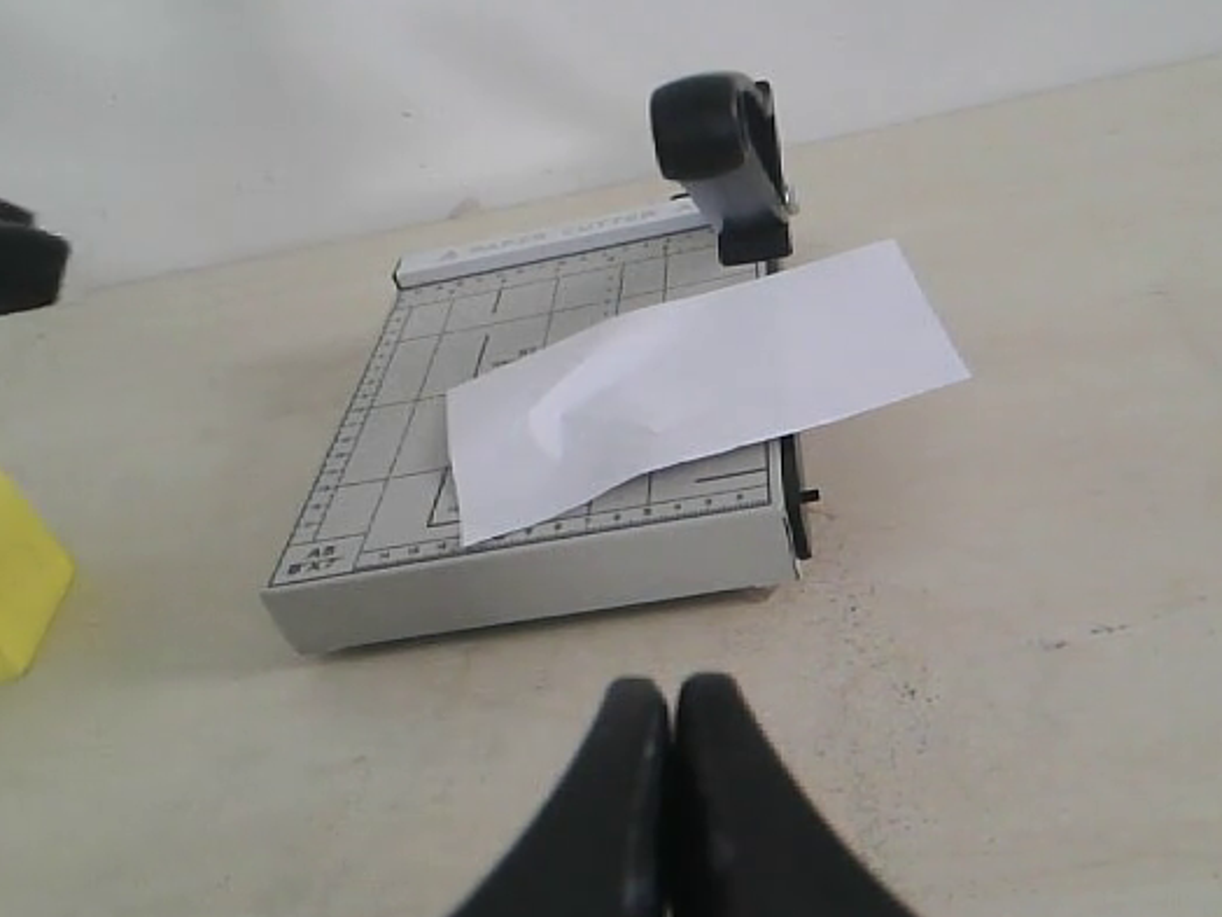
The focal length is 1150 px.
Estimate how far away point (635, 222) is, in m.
0.53
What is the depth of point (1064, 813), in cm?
29.2
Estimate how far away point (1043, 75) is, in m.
0.63
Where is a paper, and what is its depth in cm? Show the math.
Position in the image: (824, 341)
Edges: (453, 461), (926, 301)
Span in pixels = sqrt((926 - 453)^2 + (461 - 301)^2) = 499 px
Actual span ≈ 17.5 cm
Depth = focal length * actual span / span in pixels = 1150 * 17.5 / 499 = 40.3 cm
